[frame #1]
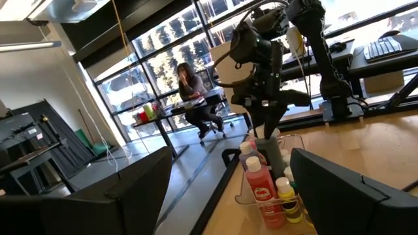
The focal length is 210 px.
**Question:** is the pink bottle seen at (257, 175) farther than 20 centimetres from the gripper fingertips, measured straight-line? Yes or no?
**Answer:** Yes.

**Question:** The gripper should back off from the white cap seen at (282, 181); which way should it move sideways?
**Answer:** Left.

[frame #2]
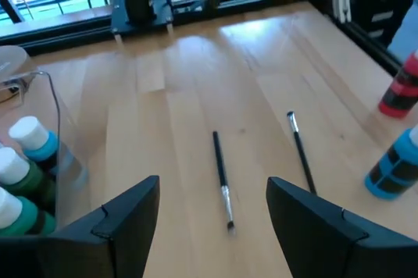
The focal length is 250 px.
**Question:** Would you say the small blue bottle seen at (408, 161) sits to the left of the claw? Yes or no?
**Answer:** No.

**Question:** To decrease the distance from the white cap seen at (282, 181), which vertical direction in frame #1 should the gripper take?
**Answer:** Down.

